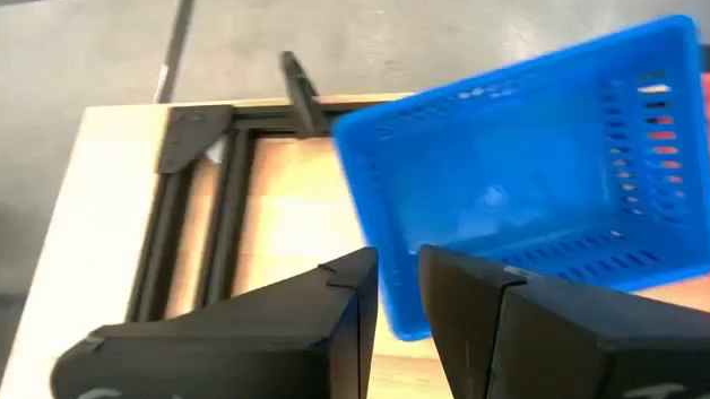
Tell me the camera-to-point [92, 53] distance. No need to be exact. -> 1527 mm
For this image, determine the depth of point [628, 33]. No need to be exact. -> 155 mm
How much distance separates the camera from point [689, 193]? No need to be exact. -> 165 mm
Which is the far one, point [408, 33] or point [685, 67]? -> point [408, 33]
